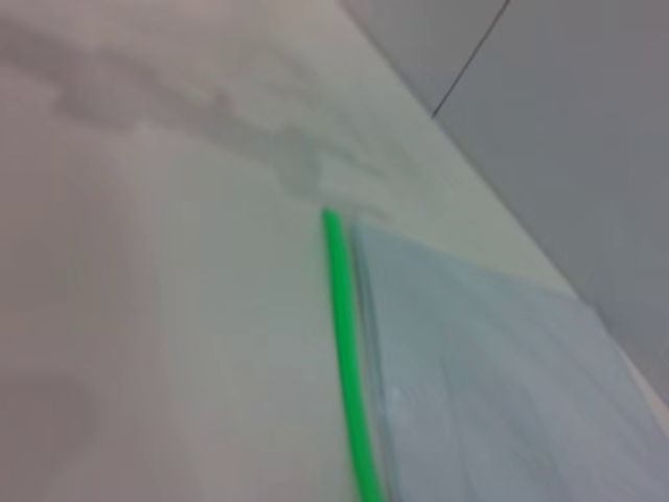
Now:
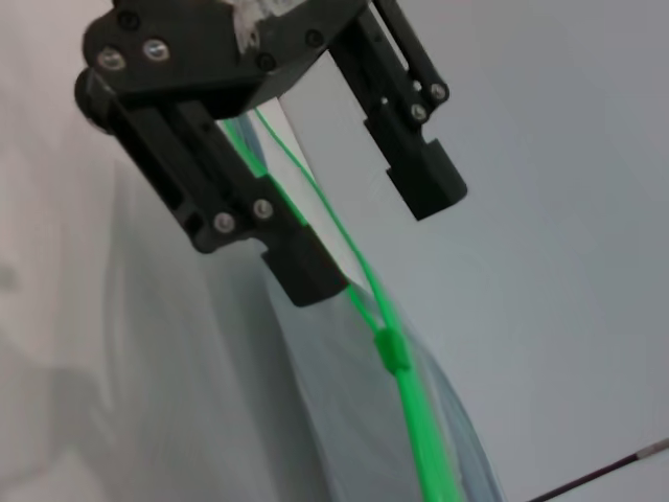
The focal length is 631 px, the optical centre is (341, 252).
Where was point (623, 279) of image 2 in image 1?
out of view
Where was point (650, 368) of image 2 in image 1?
out of view
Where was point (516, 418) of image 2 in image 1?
out of view
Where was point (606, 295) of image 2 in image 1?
out of view
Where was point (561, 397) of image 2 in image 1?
out of view
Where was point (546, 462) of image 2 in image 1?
out of view
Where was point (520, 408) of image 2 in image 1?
out of view
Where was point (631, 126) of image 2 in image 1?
out of view
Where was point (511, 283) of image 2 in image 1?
out of view
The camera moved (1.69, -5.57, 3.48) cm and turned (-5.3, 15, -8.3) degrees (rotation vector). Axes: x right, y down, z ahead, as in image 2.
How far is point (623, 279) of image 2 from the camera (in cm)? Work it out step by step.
Match in image 1: out of view, so can't triangulate
Estimated depth ≈ 39.9 cm
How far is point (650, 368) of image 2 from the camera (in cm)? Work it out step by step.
Match in image 1: out of view, so can't triangulate
Estimated depth ≈ 38.4 cm
